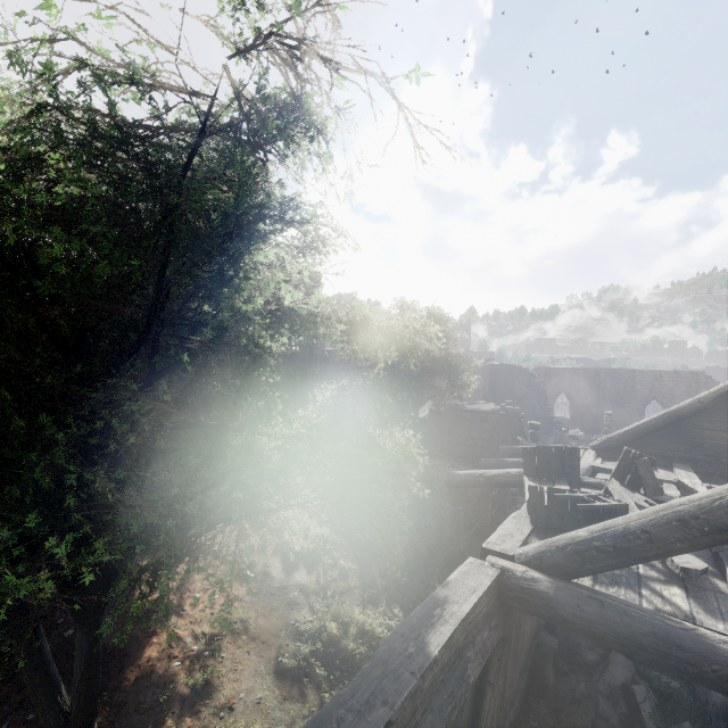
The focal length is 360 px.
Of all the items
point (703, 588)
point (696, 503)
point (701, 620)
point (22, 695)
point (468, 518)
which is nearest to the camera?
point (696, 503)

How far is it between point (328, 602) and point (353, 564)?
4.05 ft

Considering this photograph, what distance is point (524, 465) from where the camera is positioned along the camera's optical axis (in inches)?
296

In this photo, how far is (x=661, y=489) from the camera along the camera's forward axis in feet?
22.6

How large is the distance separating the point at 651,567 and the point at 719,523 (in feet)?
6.08

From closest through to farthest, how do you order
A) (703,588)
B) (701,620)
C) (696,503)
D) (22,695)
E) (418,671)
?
(418,671) < (696,503) < (701,620) < (703,588) < (22,695)

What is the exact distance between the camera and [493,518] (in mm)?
12555

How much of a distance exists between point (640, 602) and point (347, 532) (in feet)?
22.1

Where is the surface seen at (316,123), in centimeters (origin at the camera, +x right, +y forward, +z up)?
(-40, 308, 203)

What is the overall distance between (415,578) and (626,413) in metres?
39.8

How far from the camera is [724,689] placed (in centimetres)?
297

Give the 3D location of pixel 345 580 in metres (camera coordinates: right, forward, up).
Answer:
(-0.40, 7.73, -4.60)

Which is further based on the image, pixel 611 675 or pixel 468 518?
pixel 468 518

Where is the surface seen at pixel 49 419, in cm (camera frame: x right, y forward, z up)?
(-187, 217, -33)

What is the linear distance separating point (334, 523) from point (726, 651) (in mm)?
7528

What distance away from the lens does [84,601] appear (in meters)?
3.63

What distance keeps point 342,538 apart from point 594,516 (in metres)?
5.81

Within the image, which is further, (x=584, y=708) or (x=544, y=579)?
(x=584, y=708)

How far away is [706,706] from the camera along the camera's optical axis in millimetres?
6469

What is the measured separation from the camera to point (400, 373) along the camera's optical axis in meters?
16.5

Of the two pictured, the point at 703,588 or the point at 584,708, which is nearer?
the point at 703,588

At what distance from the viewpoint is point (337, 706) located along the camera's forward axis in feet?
7.44

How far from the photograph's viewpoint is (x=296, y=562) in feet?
25.7
